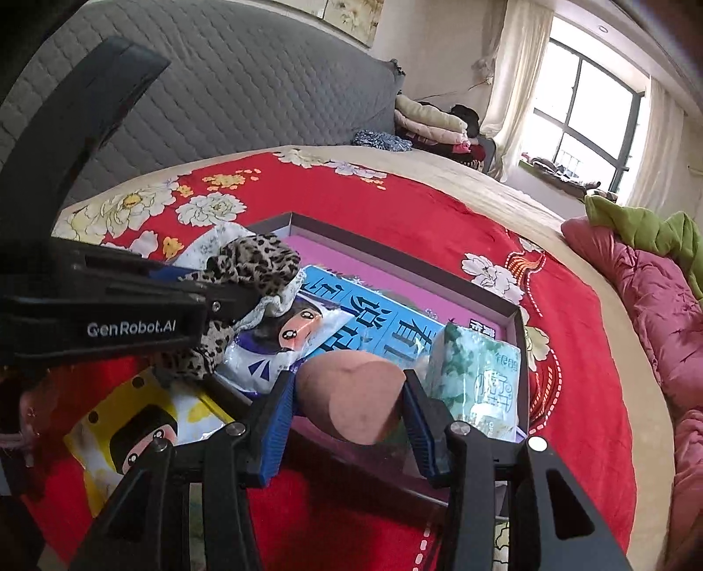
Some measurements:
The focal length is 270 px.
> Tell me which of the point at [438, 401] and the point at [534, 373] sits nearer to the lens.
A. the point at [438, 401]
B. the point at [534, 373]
A
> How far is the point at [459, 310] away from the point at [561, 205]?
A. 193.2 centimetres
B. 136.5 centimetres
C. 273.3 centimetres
C
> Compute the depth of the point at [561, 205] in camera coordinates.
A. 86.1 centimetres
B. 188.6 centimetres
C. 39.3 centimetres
B
